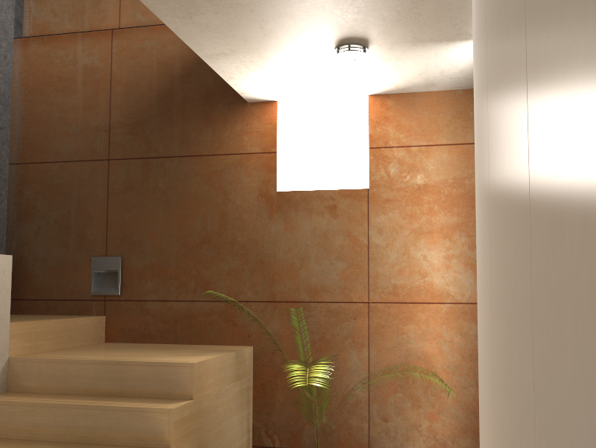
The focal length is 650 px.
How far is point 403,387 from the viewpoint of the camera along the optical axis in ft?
12.9

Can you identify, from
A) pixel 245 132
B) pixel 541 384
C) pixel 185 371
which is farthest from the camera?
pixel 245 132

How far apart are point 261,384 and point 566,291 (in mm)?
3722

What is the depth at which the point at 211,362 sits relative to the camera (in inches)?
136

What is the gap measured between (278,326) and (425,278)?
3.20 ft

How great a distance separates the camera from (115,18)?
476 cm

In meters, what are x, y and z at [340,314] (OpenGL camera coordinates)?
(0.27, -0.57, -4.08)

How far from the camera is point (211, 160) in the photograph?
4.38m

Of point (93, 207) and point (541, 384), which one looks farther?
point (93, 207)

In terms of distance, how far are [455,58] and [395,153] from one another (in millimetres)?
767

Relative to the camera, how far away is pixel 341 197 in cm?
415

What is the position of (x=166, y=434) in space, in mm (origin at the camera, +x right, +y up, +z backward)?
(-598, -956, -2948)

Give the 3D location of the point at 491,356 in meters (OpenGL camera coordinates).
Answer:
(0.48, -0.33, -1.63)

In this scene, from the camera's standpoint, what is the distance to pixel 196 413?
3218mm

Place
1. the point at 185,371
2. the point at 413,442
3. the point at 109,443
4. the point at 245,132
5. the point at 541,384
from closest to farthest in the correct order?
the point at 541,384 < the point at 109,443 < the point at 185,371 < the point at 413,442 < the point at 245,132

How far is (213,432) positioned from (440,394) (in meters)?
1.38

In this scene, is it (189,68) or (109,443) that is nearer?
(109,443)

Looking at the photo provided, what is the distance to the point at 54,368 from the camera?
3.38 metres

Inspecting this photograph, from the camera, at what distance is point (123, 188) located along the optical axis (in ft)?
14.8

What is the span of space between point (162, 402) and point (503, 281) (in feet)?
7.47

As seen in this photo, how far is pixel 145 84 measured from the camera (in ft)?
14.9

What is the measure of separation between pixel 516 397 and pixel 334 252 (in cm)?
312
